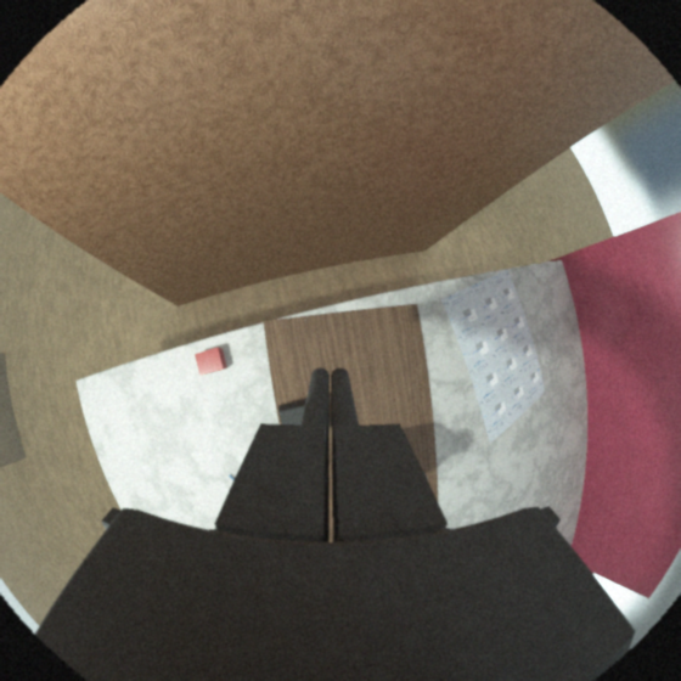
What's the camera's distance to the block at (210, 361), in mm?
The camera is 312 millimeters from the block at (210, 361).
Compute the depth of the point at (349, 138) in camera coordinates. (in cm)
35.9 centimeters from the camera.
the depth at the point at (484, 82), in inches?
That's 8.9 inches.
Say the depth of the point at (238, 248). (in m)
I'd say 0.671 meters.
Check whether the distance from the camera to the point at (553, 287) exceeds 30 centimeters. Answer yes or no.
Yes
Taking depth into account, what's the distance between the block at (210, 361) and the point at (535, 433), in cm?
Roughly 66.5 centimeters.
